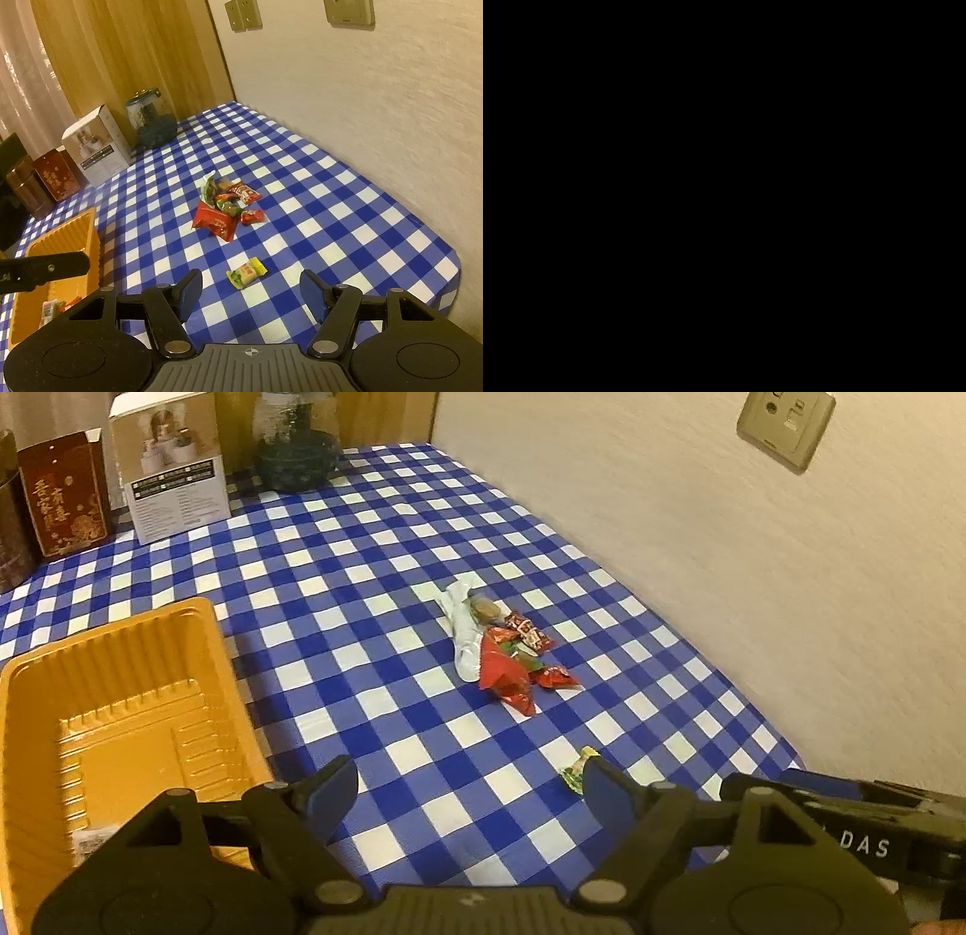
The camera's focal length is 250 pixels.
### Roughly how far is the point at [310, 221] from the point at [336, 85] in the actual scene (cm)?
About 21.7 cm, straight-line.

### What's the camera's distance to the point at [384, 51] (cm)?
Maybe 22.9 cm.

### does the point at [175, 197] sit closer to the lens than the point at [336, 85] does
no

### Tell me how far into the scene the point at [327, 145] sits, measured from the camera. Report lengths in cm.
I'd say 46.0 cm.

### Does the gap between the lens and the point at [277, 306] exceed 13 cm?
yes

